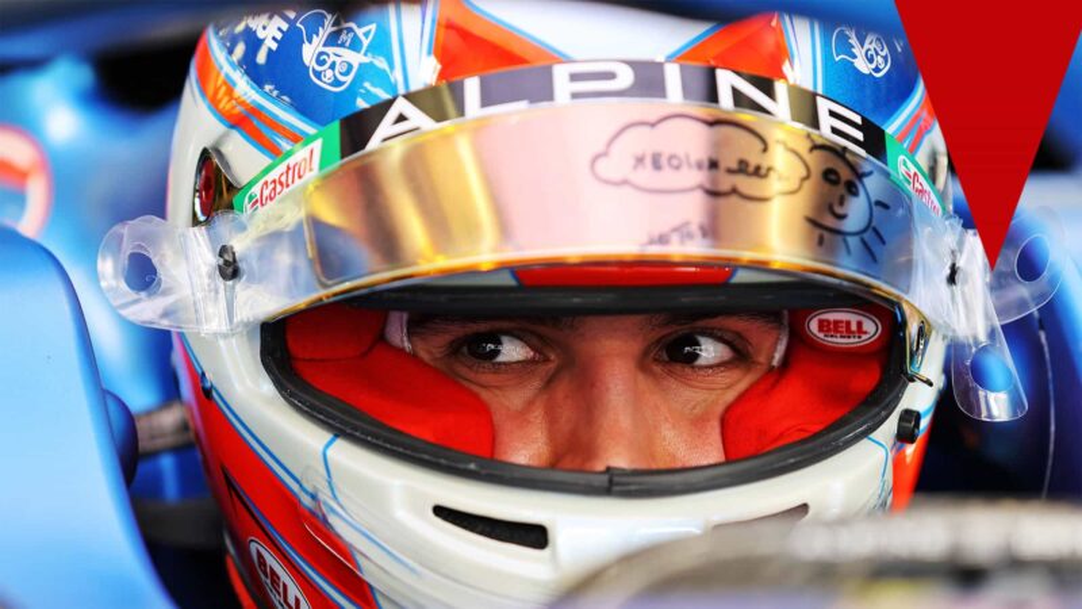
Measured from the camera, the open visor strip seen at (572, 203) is 53.3 cm away.
